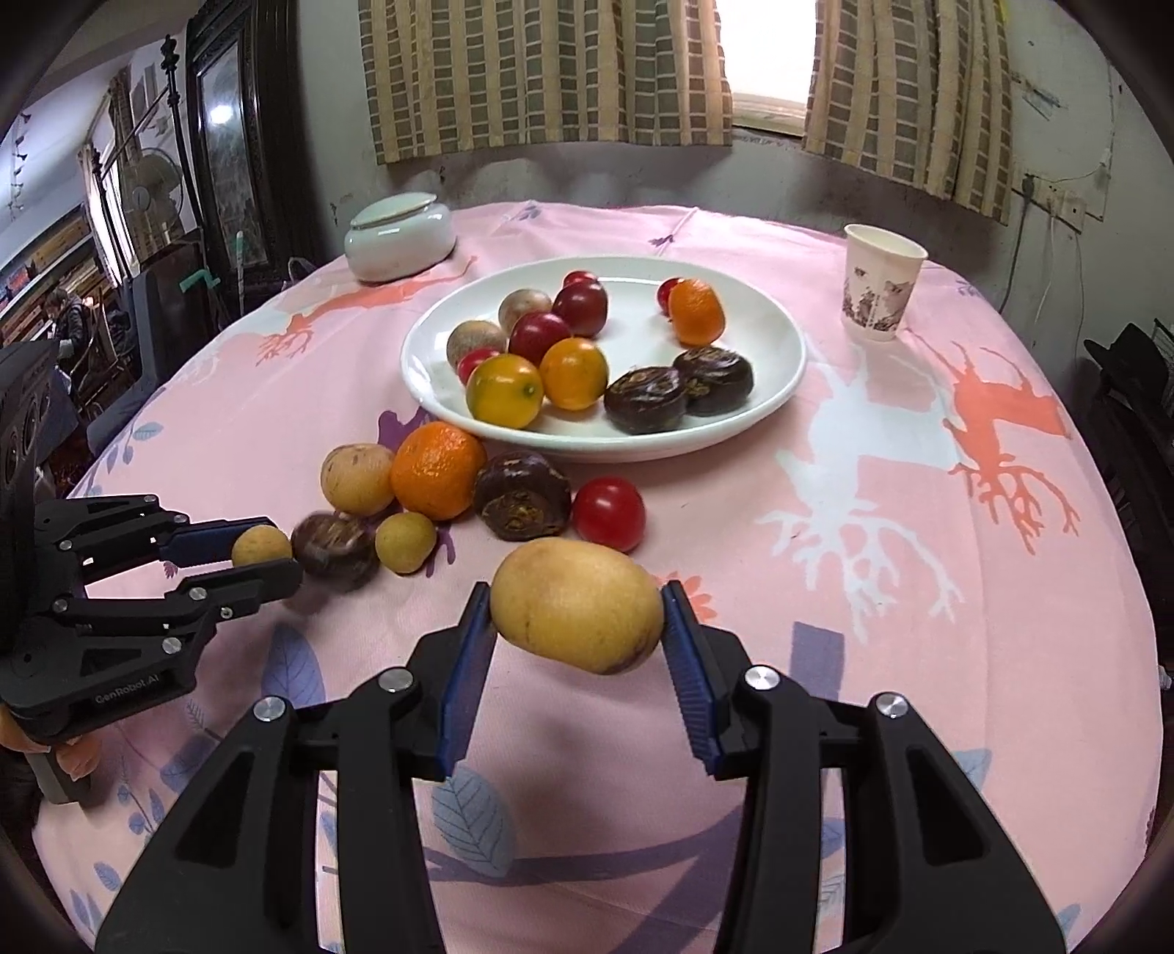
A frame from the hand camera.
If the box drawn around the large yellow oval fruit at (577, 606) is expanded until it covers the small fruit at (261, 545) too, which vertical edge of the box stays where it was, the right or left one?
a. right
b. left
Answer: a
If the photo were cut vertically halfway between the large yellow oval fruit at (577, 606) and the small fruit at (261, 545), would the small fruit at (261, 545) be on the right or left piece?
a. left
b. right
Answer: a
